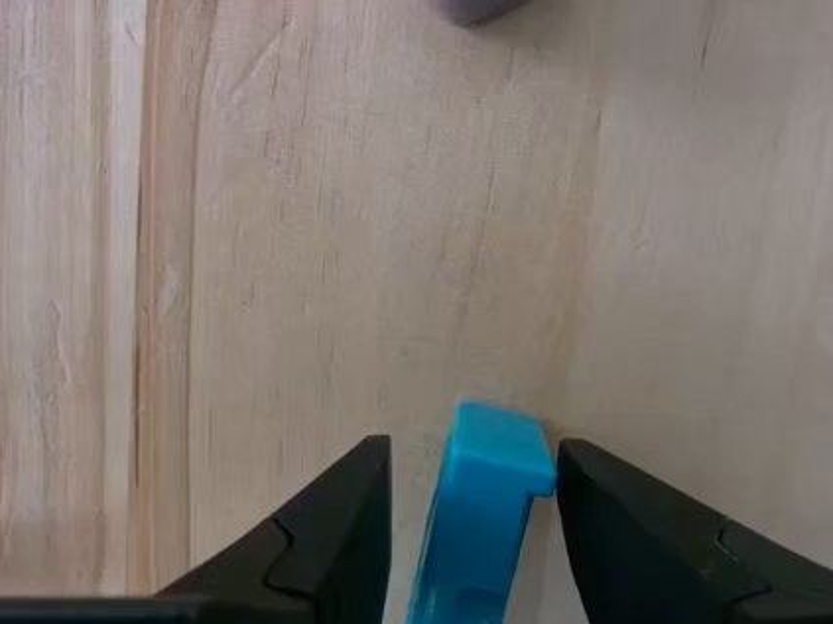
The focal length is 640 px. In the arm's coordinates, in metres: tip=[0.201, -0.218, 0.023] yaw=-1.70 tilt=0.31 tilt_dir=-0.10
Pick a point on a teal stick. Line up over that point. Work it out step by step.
Teal stick: pixel (471, 532)
Spot straight below the gripper: (471, 471)
Error right in the picture: about -0.001 m
Error up in the picture: about -0.005 m
Picture right, in the arm's axes = (cos(yaw), sin(yaw)) = (cos(-1.70), sin(-1.70)) = (-0.129, -0.992)
Picture up, in the arm's axes = (-sin(yaw), cos(yaw)) = (0.992, -0.129)
Move = error right * picture right + error up * picture up = -0.001 * (-0.129, -0.992) + (-0.005) * (0.992, -0.129) = (-0.005, 0.002) m
Goal = tip + move = (0.201, -0.218) + (-0.005, 0.002) = (0.196, -0.216) m
Distance to move = sqrt((-0.005)^2 + 0.002^2) = 0.005 m
Already lined up (within 0.02 m)? 0.005 < 0.02, so yes
